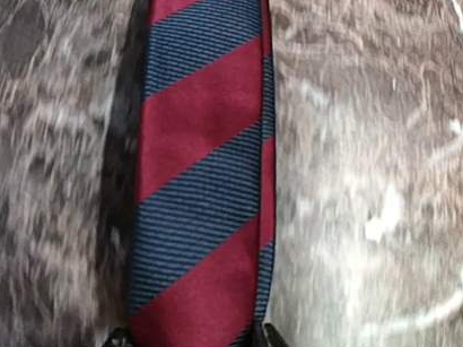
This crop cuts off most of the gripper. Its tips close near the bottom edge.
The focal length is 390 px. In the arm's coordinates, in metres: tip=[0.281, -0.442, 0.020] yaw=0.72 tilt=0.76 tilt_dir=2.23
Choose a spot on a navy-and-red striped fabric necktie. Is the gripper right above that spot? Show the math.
Navy-and-red striped fabric necktie: at (201, 253)
Spot straight below the gripper: (195, 342)
Offset right in the picture ≈ 0.001 m
Offset up in the picture ≈ 0.023 m
Picture right, in the arm's axes = (cos(yaw), sin(yaw)) = (cos(0.72), sin(0.72)) = (0.752, 0.659)
Picture up, in the arm's axes = (-sin(yaw), cos(yaw)) = (-0.659, 0.752)
Move = offset right · picture right + offset up · picture up = 0.001 · (0.752, 0.659) + 0.023 · (-0.659, 0.752) = (-0.014, 0.018) m
New position = tip + move = (0.281, -0.442) + (-0.014, 0.018) = (0.267, -0.424) m
Length of the move = √((-0.014)² + 0.018²) = 0.023 m
Lined up (within 0.02 m)? 0.023 ≥ 0.02, so no
